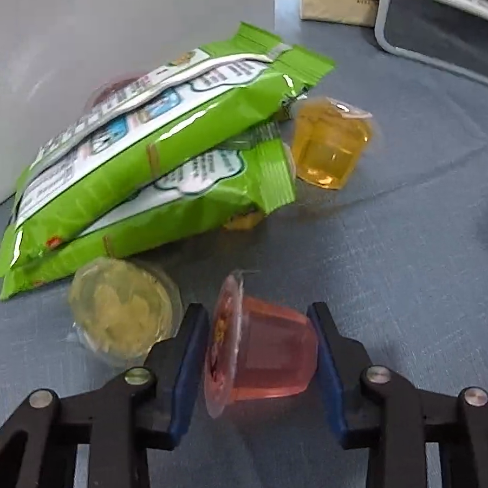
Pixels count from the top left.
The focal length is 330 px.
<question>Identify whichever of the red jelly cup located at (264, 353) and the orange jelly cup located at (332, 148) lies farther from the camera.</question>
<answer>It's the orange jelly cup.</answer>
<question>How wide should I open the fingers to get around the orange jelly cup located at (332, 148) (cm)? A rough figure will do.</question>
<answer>Best guess: 3 centimetres.</answer>
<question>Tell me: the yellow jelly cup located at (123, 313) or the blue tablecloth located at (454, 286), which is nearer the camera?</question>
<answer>Should be the yellow jelly cup.</answer>
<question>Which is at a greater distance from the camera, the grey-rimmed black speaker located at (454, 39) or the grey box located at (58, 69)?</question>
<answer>It's the grey-rimmed black speaker.</answer>
